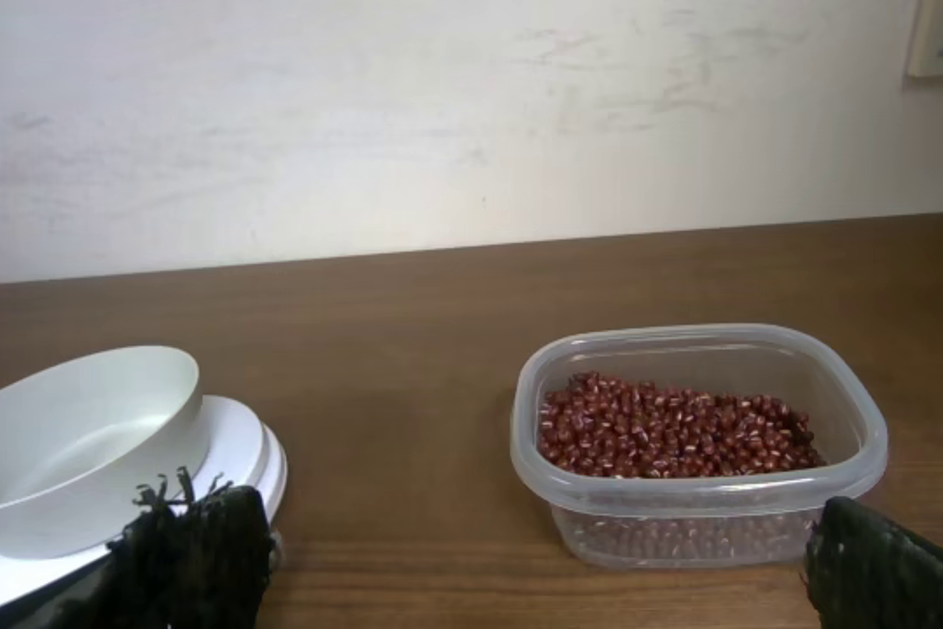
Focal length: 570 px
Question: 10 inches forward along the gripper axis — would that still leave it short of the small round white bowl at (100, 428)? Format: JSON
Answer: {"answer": false}

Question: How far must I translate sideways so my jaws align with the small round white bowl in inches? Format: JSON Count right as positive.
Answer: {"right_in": -10.3}

